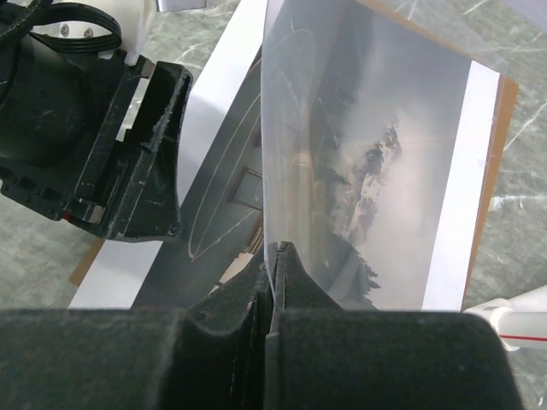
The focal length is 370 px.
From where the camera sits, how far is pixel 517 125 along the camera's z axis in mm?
407

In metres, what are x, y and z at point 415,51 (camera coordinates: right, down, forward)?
(0.161, -0.173, 0.408)

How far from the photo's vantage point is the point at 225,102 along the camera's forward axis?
34.3 centimetres

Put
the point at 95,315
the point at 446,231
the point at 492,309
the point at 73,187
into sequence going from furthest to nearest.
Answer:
the point at 446,231, the point at 492,309, the point at 73,187, the point at 95,315

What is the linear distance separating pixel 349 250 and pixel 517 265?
17.6 centimetres

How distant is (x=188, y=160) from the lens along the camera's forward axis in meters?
0.32

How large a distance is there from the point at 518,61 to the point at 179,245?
45.2 cm

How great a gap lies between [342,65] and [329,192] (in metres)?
0.14

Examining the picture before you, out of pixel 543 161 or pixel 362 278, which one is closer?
pixel 362 278

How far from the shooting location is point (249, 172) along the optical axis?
32.7 centimetres

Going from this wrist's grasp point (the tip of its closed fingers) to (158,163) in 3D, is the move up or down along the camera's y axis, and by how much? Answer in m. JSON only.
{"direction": "up", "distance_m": 0.042}

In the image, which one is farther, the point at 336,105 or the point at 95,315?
the point at 336,105

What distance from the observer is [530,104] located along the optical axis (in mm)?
419

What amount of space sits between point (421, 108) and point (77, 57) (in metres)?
0.33

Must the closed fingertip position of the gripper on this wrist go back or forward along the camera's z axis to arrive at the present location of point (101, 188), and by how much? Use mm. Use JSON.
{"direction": "forward", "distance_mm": 42}

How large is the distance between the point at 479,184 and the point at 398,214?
101 mm

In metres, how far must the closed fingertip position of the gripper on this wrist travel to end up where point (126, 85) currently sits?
0.11

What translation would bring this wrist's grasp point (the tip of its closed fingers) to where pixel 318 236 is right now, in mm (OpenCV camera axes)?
(38, 10, 184)

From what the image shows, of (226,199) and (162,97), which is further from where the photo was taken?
(226,199)

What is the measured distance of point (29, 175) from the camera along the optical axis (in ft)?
0.64

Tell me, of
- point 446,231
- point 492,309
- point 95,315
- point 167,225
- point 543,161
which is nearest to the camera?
point 95,315

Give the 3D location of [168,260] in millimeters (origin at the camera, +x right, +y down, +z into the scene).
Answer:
(-81, 43, 294)

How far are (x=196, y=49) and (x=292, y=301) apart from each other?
33.2cm

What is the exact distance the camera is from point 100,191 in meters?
0.19

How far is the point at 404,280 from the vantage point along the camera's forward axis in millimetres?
328

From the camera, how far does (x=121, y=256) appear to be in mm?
290

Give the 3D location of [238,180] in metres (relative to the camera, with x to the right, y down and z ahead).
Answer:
(-0.030, -0.021, 0.323)
